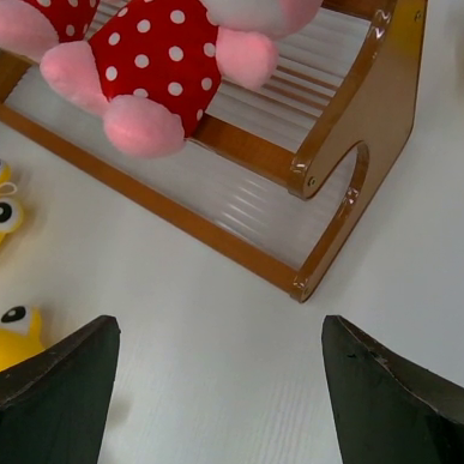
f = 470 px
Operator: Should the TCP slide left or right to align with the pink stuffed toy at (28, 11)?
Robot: Left
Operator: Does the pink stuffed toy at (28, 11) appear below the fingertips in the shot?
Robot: No
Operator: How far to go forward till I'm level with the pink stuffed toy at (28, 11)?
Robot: 23.8 cm
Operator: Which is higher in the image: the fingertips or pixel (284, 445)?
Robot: The fingertips
